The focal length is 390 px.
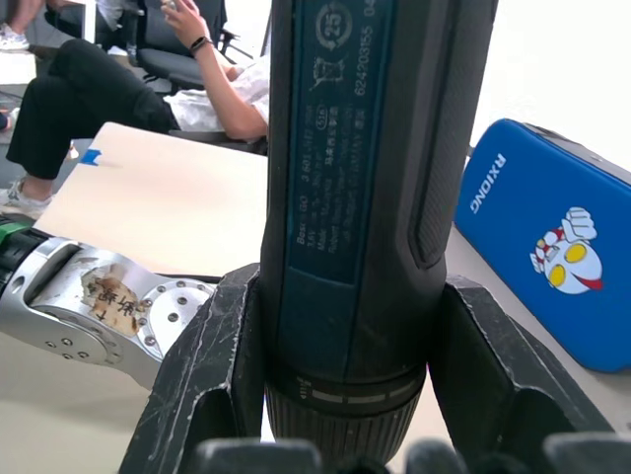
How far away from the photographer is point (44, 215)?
14.61 inches

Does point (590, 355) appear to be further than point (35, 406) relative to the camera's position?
Yes

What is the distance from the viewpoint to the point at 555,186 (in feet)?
1.630

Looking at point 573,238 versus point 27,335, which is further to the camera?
point 573,238

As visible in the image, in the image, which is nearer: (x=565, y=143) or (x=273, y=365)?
(x=273, y=365)

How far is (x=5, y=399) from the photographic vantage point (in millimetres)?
237

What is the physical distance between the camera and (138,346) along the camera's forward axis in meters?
0.198

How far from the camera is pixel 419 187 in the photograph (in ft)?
0.200

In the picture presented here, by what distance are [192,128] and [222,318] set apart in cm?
104.8

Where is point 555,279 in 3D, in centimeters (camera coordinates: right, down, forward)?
(30.1, 5.7, 48.2)

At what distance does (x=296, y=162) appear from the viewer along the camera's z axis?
0.061m

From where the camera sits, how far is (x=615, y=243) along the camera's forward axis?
16.70 inches

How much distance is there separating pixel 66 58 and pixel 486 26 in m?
1.168

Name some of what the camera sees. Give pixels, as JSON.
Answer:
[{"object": "seated person", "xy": [146, 91]}]

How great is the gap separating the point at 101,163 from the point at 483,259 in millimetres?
556

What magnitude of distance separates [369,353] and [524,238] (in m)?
0.537

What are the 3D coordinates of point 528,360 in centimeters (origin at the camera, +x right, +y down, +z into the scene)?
(3.3, 2.0, 6.0)

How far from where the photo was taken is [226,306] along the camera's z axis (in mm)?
71
